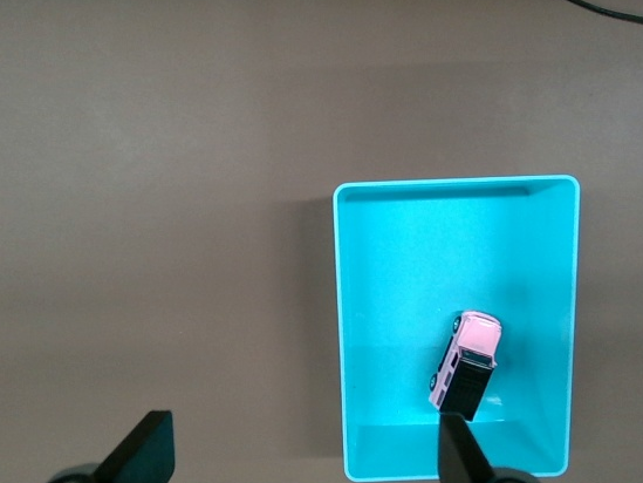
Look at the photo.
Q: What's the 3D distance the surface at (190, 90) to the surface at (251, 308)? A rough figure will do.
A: Best guess: 0.27 meters.
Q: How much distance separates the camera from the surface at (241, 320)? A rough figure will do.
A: It's 0.57 meters away.
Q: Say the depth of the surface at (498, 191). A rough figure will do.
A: Somewhere near 0.53 meters.
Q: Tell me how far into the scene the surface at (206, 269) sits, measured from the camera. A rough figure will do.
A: The depth is 0.56 meters.
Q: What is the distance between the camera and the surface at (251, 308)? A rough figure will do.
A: It's about 0.57 meters away.
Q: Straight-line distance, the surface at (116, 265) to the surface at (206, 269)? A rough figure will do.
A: approx 0.11 meters
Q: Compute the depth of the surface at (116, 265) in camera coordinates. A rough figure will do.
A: Close to 0.57 meters.
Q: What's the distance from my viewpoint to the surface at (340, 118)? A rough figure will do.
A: Roughly 0.54 meters.
